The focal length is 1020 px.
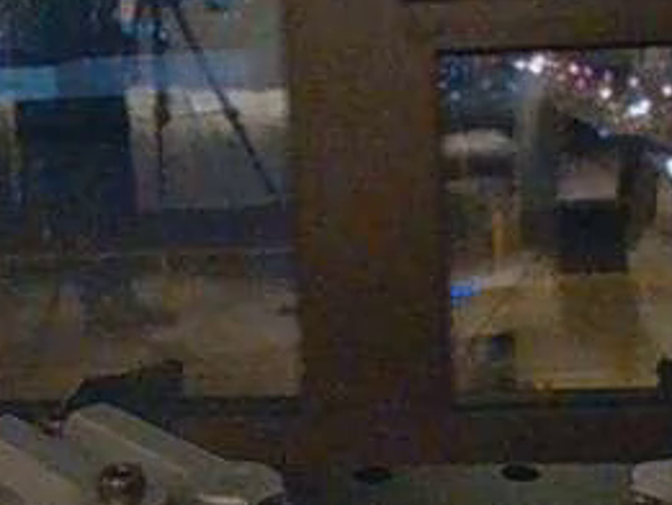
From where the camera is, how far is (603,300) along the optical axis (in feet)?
3.185

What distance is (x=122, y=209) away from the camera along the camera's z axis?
1.081m

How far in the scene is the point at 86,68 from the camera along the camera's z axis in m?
1.046

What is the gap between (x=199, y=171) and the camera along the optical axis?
3.499 ft

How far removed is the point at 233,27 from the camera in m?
1.014
